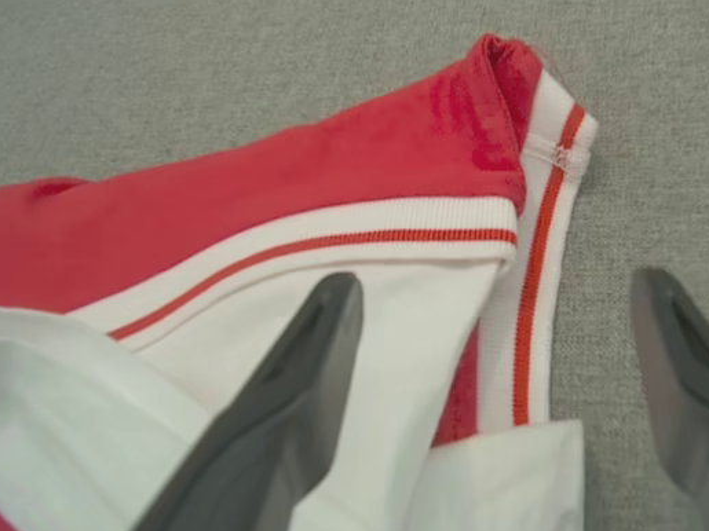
| depth offset the surface at (386, 30) relative to the surface at (565, 127) | 0.072 m |
| depth offset the surface at (492, 136) relative to the surface at (477, 515) | 0.035 m |
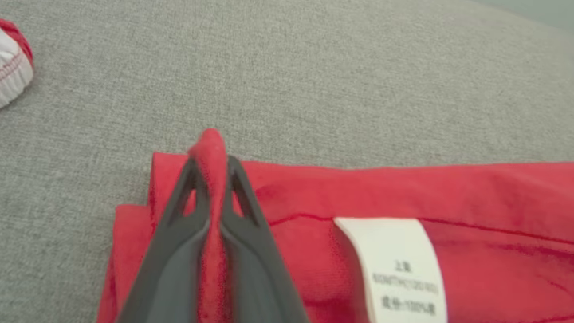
| depth offset the surface at (18, 143) relative to the surface at (237, 251) | 0.055 m |
| depth offset the surface at (379, 117) relative to the surface at (109, 55) | 0.040 m |
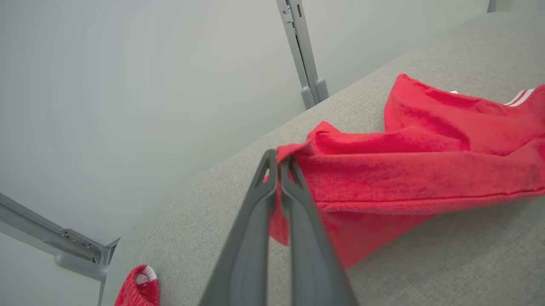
| depth offset the surface at (288, 67) relative to the surface at (391, 64) | 0.258 m |
| depth offset the surface at (362, 45) relative to the surface at (182, 117) | 0.142 m |
